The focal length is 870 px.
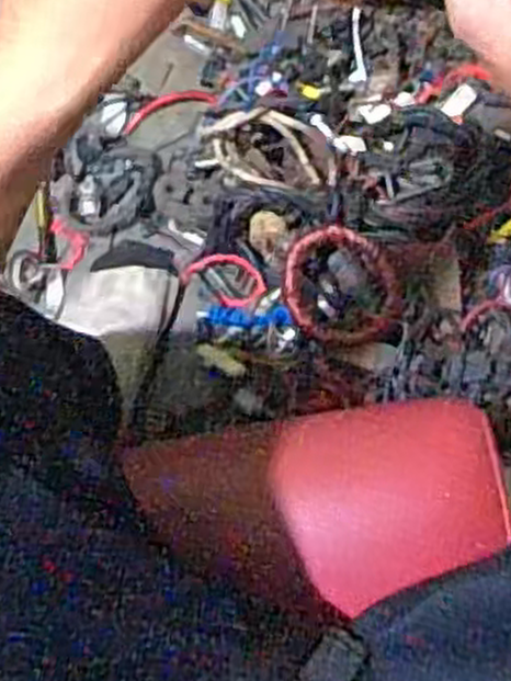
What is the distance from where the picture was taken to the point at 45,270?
86.0cm

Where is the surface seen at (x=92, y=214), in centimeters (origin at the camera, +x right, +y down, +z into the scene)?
(-16.2, -12.7, 87.2)

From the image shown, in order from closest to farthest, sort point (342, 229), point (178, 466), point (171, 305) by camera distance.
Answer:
point (178, 466) → point (342, 229) → point (171, 305)

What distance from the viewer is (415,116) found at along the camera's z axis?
2.675ft

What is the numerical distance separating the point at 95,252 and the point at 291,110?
0.793ft

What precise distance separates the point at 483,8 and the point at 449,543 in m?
0.41

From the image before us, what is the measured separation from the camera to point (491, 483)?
609 millimetres

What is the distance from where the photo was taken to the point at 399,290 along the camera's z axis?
29.92 inches

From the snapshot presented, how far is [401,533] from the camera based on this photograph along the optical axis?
592 millimetres

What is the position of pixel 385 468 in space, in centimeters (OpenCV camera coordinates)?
(8.9, 8.5, 61.5)

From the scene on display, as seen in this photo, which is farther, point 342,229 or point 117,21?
point 342,229

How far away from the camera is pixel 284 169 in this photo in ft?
2.67

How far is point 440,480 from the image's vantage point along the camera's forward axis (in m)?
0.61

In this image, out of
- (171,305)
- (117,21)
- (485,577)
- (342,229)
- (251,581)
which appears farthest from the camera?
(171,305)

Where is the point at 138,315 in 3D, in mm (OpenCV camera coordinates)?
(-104, -25, 800)

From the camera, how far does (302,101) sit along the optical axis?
0.78 metres

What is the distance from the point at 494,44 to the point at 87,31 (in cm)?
12.6

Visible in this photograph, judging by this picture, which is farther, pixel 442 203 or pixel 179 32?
pixel 179 32

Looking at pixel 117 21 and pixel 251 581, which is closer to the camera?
pixel 117 21

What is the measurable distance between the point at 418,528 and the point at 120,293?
36.1 centimetres

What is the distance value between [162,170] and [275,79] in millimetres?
152

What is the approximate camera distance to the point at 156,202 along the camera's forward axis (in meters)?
0.86

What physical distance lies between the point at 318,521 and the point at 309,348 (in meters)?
0.21
